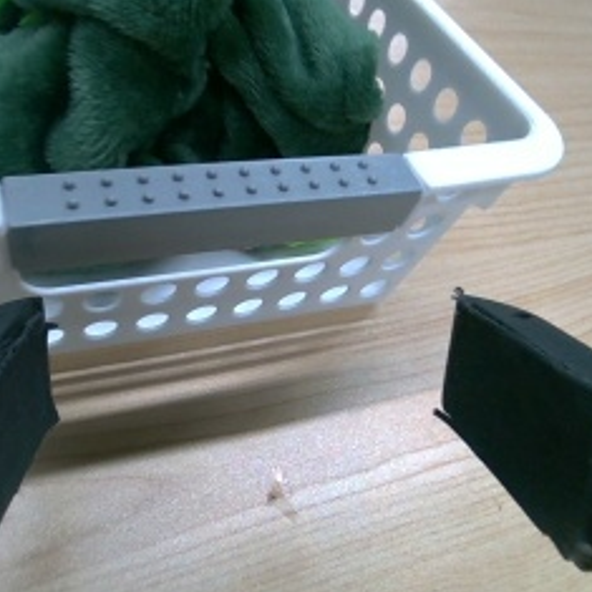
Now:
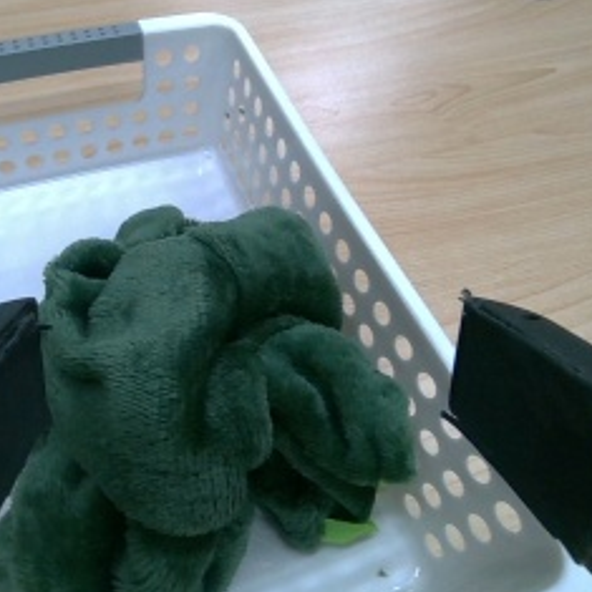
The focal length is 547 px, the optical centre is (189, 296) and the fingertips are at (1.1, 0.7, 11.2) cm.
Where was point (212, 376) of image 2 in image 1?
out of view
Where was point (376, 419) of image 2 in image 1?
[344, 37]
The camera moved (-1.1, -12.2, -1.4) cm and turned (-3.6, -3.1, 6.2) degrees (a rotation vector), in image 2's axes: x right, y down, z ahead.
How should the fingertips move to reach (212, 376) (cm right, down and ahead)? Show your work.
In image 1: out of view, so can't triangulate
Depth by eye ≈ 13.8 cm
Right of the camera = (x - centre x) · depth / focal length = (212 - 189) · 13.8 / 547 = 0.6 cm
Down from the camera = (y - centre y) · depth / focal length = (376 - 296) · 13.8 / 547 = 2.0 cm
From the fingertips = (right, down, depth) - fingertips = (0.6, 2.0, 13.8) - (1.1, 0.7, 11.2) = (-0.5, 1.3, 2.6) cm
If I closed now, would that point be between the fingertips? no
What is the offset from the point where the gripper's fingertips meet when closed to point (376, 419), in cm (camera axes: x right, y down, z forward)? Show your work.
In image 1: (344, 37)
Lens distortion: small
Corrected for the turn = (344, 37) rotated by (3.6, 3.1, -6.2) degrees = (350, -29)
Shift in y = -29 - 419 = -448 px
Pixels from centre = -29 - 296 = -325 px
Depth = (focal length · move down - pixels from centre · move ahead) / shift = (547 · (-12.2) - (-325) · (-1.4)) / (-448) = (-6673.4 - 455) / (-448) = -7128.4 / (-448) = 15.9 cm
Right of the camera = (x - centre x) · depth / focal length = (376 - 189) · 15.9 / 547 = 5.4 cm
Down from the camera = (y - centre y) · depth / focal length = (419 - 296) · 15.9 / 547 = 3.6 cm
From the fingertips = (right, down, depth) - fingertips = (5.4, 3.6, 15.9) - (1.1, 0.7, 11.2) = (4.3, 2.9, 4.7) cm
If I closed now, would that point be between the fingertips? no
